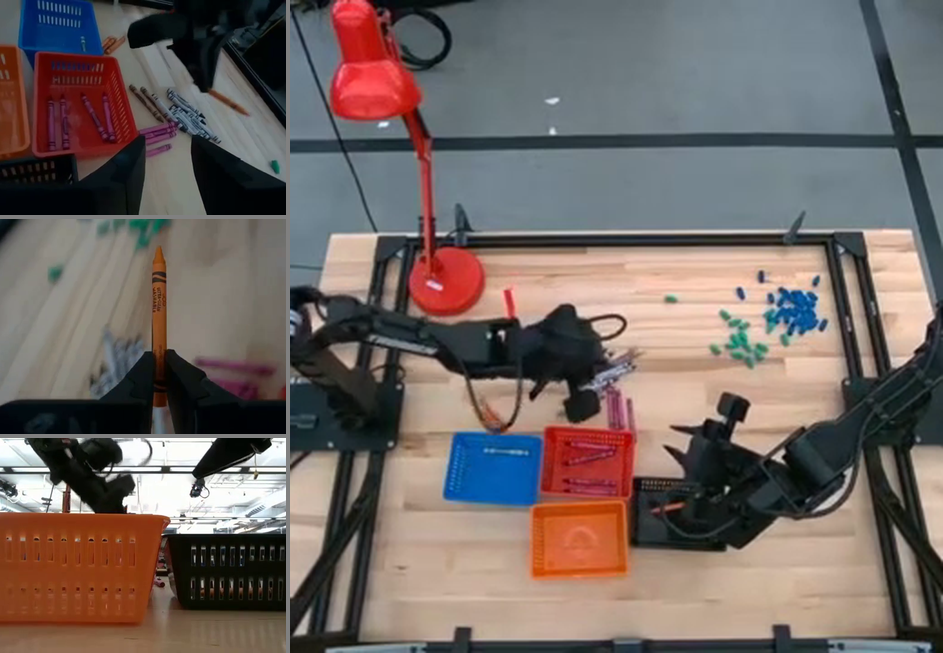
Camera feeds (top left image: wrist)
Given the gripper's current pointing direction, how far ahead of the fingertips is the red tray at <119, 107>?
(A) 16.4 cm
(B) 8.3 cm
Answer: (A) 16.4 cm
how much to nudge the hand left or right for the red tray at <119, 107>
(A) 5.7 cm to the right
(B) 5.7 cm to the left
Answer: (B) 5.7 cm to the left
